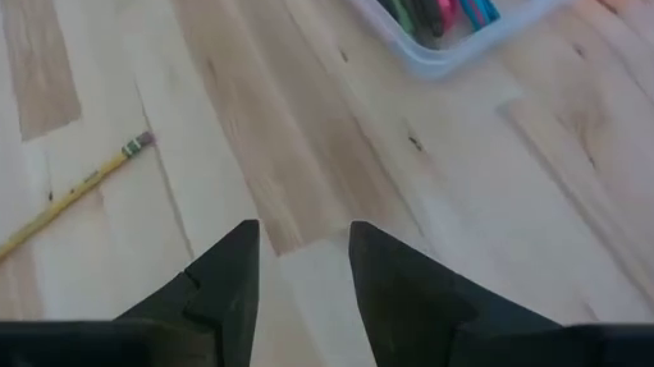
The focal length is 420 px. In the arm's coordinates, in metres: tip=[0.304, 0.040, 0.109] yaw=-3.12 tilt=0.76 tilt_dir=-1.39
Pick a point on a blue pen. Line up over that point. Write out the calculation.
Blue pen: at (476, 4)
Going straight down, the gripper lands at: (321, 288)
Offset right in the picture ≈ 0.106 m
Offset up in the picture ≈ 0.169 m
Picture right, in the arm's axes = (cos(yaw), sin(yaw)) = (cos(-3.12), sin(-3.12)) = (-1.000, -0.022)
Picture up, in the arm's axes = (-sin(yaw), cos(yaw)) = (0.022, -1.000)
Move = offset right · picture right + offset up · picture up = 0.106 · (-1.000, -0.022) + 0.169 · (0.022, -1.000) = (-0.102, -0.171) m
Target = tip + move = (0.304, 0.040) + (-0.102, -0.171) = (0.202, -0.131) m
Length of the move = √((-0.102)² + (-0.171)²) = 0.199 m
Already lined up (within 0.02 m)? 0.199 ≥ 0.02, so no
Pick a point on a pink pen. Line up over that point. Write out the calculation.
Pink pen: at (448, 7)
Going straight down, the gripper lands at: (321, 288)
Offset right in the picture ≈ 0.089 m
Offset up in the picture ≈ 0.168 m
Picture right, in the arm's axes = (cos(yaw), sin(yaw)) = (cos(-3.12), sin(-3.12)) = (-1.000, -0.022)
Picture up, in the arm's axes = (-sin(yaw), cos(yaw)) = (0.022, -1.000)
Move = offset right · picture right + offset up · picture up = 0.089 · (-1.000, -0.022) + 0.168 · (0.022, -1.000) = (-0.085, -0.170) m
Target = tip + move = (0.304, 0.040) + (-0.085, -0.170) = (0.219, -0.130) m
Length of the move = √((-0.085)² + (-0.170)²) = 0.190 m
Already lined up (within 0.02 m)? 0.190 ≥ 0.02, so no
